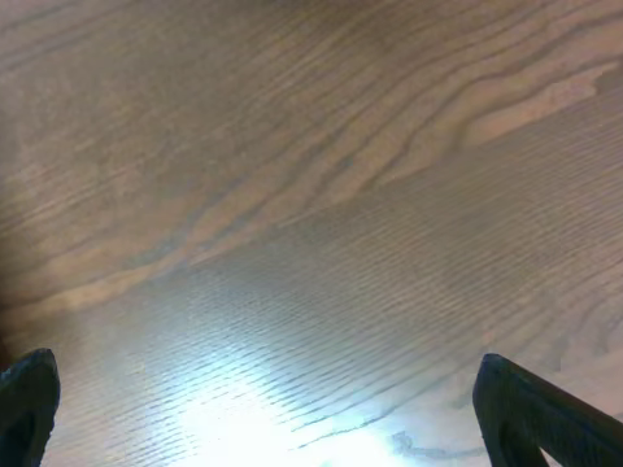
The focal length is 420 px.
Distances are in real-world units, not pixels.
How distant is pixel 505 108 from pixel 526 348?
0.179 metres

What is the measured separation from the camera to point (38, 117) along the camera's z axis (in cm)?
29.9

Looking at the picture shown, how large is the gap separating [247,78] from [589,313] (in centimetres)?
30.8

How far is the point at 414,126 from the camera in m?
0.316

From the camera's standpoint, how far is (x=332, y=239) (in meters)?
0.319

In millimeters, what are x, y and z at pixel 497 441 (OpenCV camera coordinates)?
(38, 43, 90)

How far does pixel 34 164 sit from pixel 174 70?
0.130 meters

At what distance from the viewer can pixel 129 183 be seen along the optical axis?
0.307 m

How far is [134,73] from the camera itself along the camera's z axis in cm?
30.1

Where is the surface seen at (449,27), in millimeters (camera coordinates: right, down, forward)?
(98, -148, 313)

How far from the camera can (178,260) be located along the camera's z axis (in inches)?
12.32

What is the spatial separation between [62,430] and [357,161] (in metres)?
0.315

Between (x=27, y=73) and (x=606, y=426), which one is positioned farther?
(x=27, y=73)

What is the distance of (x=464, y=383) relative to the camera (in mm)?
332

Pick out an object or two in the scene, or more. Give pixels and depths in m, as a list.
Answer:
- wooden table [348, 195]: 0.317 m

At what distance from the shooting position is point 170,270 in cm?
31.3
